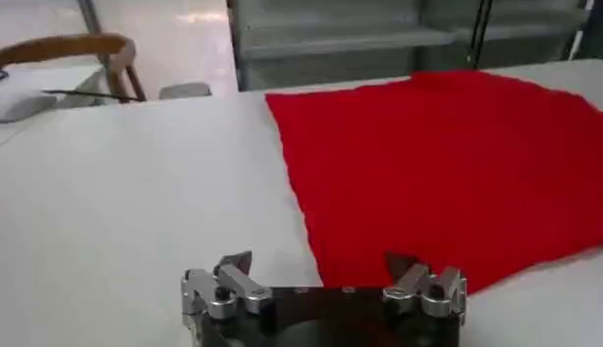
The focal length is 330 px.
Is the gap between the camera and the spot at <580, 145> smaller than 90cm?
yes
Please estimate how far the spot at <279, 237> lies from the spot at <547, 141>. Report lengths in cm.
roughly 38cm
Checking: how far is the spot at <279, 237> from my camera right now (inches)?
roughly 12in
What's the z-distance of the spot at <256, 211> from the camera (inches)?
roughly 13in
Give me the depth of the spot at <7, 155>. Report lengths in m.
roughly 0.45m
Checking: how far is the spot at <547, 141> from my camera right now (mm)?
roughly 421mm
